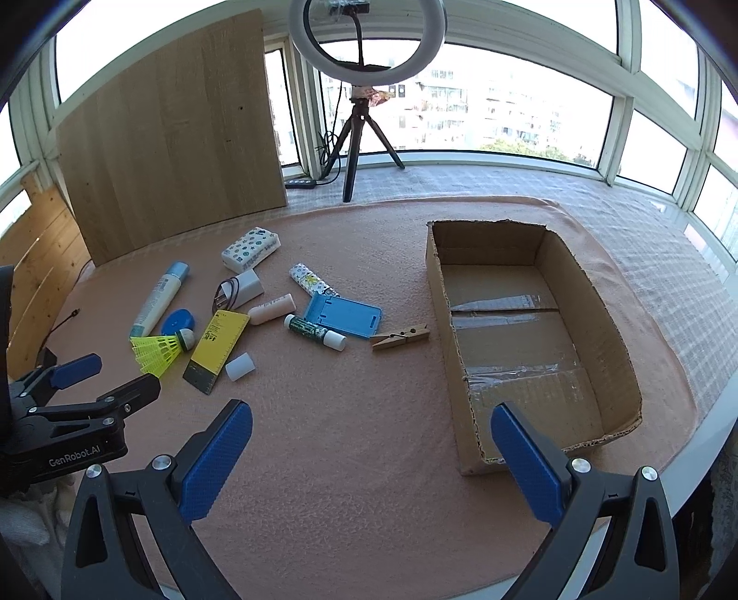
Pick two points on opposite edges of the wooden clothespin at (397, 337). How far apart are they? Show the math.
Physical span ≈ 5.7 cm
Edge pixels: (372, 343), (428, 330)
Apparent span = sqrt((428 - 372)^2 + (343 - 330)^2) = 57 px
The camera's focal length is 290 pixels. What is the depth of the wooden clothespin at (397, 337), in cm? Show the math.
Distance = focal length * physical span / apparent span = 290 * 5.7 / 57 = 29.0 cm
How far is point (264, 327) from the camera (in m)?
0.305
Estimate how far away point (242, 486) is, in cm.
19.6
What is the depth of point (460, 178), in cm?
53.3
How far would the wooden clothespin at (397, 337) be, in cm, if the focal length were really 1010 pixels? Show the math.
Distance = focal length * physical span / apparent span = 1010 * 5.7 / 57 = 101.0 cm
